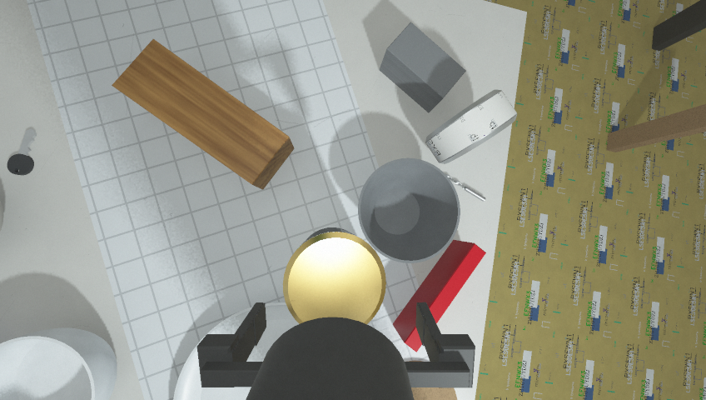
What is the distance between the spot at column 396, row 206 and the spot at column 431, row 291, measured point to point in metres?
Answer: 0.097
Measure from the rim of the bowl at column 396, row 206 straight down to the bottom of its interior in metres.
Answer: 0.047
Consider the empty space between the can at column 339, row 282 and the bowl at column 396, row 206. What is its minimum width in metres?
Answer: 0.004
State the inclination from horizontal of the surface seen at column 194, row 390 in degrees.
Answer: 20
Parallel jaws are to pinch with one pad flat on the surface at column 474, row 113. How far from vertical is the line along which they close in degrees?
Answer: 19
